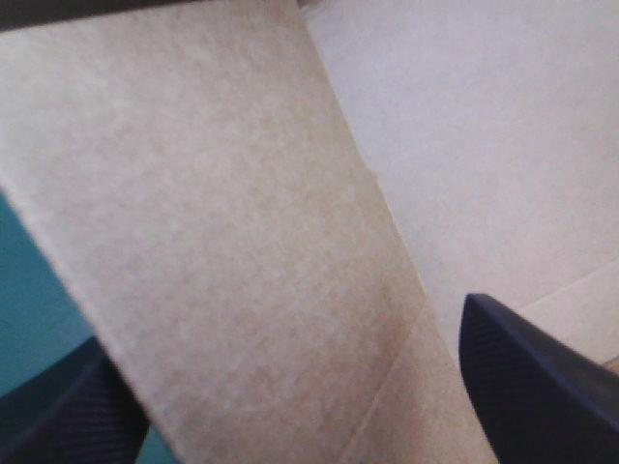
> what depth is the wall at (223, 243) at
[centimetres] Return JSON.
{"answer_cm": 9.8}
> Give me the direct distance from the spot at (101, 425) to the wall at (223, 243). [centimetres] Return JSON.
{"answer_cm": 4.0}
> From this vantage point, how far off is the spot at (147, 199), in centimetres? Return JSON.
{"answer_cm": 8.5}
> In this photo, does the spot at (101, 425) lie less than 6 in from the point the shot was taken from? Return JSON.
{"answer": true}
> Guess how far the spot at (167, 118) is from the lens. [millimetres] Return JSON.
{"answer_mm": 95}
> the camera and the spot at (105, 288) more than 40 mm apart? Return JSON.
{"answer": true}
